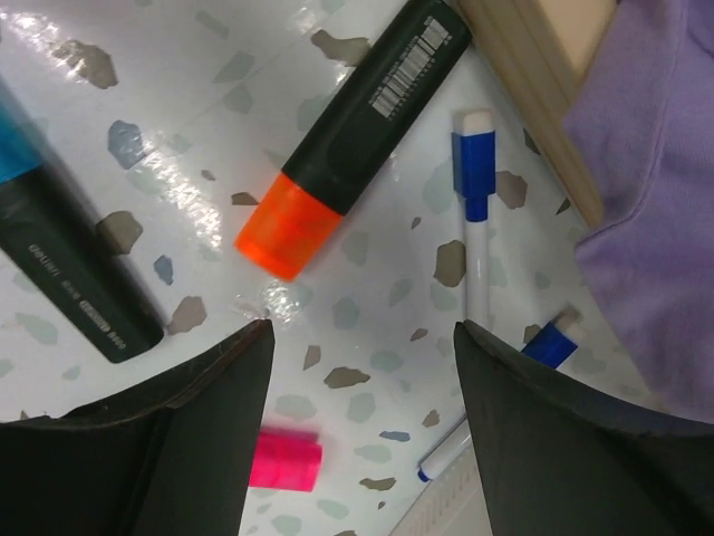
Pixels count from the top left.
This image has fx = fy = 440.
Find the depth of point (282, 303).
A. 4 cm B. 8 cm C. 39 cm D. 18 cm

D

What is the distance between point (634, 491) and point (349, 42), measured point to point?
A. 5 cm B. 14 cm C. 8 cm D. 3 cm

B

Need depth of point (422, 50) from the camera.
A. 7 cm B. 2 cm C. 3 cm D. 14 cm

D

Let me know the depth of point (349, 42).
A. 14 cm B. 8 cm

A

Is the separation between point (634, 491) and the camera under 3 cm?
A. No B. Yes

A

